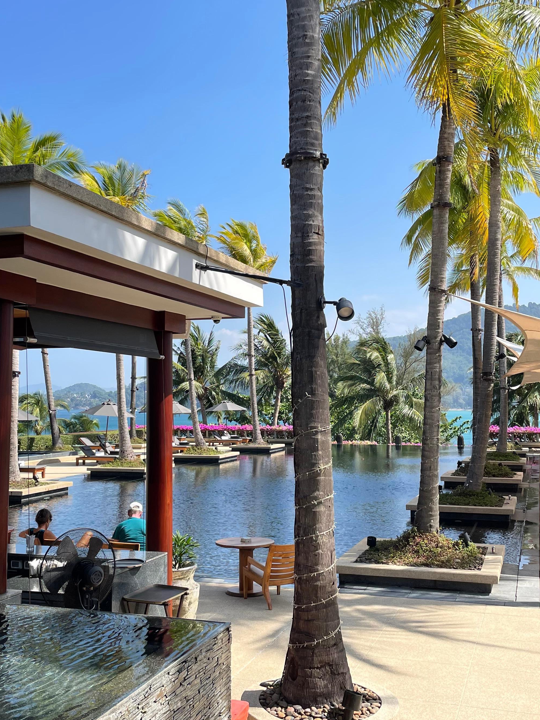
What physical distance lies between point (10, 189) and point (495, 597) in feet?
24.2

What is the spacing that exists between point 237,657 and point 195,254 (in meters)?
3.79

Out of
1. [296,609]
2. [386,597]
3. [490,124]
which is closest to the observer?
[296,609]

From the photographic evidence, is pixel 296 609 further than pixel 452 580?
No

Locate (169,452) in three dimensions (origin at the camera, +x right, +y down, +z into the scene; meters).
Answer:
(-1.17, 1.07, 8.77)

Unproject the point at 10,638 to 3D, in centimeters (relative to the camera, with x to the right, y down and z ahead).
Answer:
(-149, 159, 430)

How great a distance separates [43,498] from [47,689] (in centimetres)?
1752

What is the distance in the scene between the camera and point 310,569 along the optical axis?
5.61 metres

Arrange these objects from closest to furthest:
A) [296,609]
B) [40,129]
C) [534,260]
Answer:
[296,609], [40,129], [534,260]

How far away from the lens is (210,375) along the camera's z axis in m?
46.9

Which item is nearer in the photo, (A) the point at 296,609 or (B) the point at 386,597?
(A) the point at 296,609

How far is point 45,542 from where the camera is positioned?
8724 millimetres

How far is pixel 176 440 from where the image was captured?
1526 inches

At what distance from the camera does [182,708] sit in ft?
12.1

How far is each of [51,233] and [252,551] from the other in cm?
599

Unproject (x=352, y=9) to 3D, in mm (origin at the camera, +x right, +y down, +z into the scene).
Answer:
(1162, -4964, 10875)

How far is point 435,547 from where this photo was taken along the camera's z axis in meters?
10.5

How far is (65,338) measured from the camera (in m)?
6.75

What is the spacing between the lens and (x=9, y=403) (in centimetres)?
600

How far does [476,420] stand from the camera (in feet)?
61.8

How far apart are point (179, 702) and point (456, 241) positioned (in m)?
20.0

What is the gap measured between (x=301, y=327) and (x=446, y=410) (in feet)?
155
